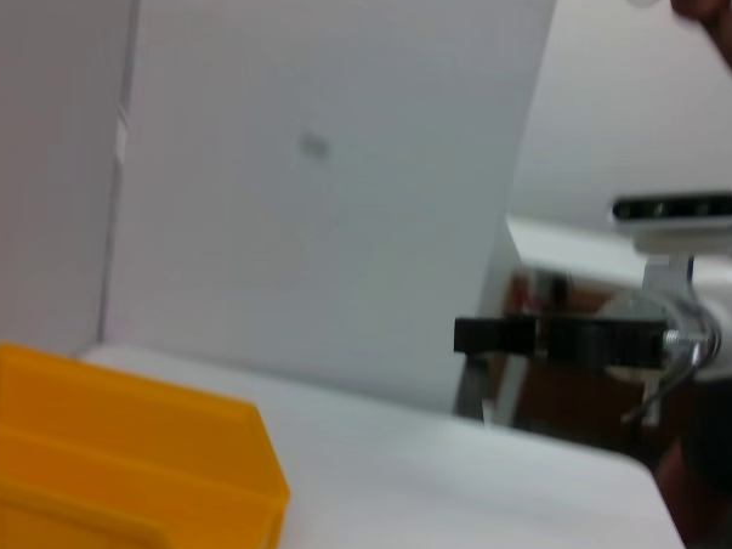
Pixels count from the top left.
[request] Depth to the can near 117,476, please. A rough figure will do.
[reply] Its depth is about 50 centimeters.
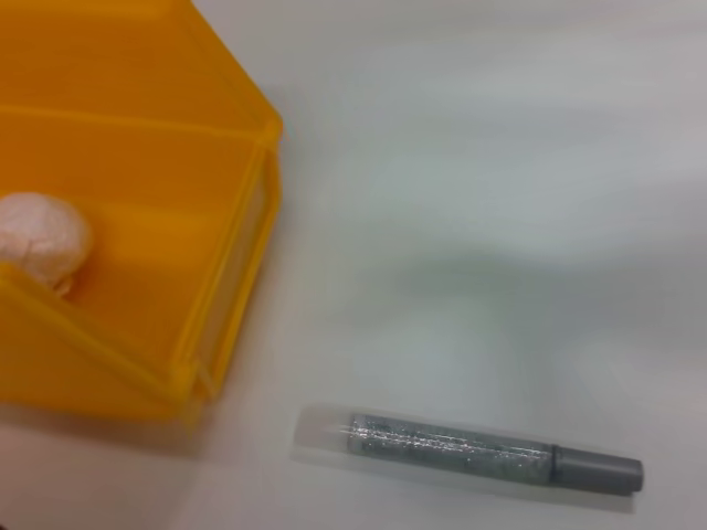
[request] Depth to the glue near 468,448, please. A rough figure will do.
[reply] Its depth is about 27 centimeters.
